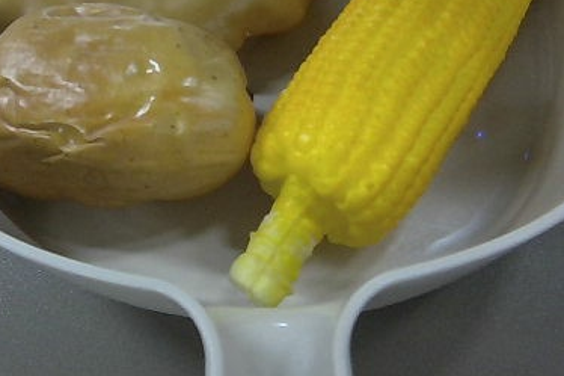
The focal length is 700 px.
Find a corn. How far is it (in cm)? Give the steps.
Pixel: (358, 133)
Edges: (336, 20), (468, 114)
Span in pixels = √((468 − 336)² + (114 − 20)²) = 162 px
Physical span ≈ 4.6 cm
Distance = focal length × physical span ÷ span in pixels = 700 × 4.6 ÷ 162 = 19.9 cm
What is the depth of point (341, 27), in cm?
20.5
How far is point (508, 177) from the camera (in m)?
0.216
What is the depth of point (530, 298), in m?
0.230
